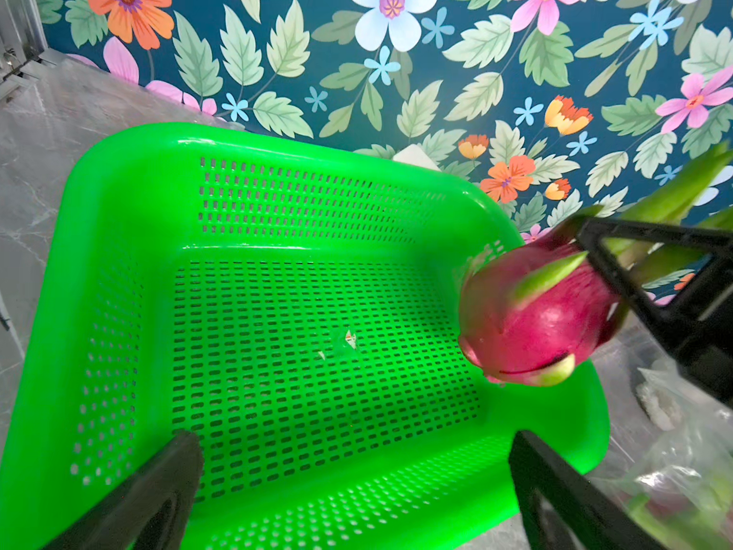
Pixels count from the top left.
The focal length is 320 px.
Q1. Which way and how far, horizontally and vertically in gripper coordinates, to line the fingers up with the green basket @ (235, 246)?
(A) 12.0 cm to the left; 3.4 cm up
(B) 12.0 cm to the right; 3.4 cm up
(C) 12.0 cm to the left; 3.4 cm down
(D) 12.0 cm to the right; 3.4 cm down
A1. C

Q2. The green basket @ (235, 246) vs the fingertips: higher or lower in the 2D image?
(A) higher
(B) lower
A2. A

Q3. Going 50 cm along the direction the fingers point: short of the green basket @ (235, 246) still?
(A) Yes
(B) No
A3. B

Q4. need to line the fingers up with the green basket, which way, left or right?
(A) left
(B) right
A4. A

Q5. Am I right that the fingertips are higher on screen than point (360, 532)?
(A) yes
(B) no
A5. A

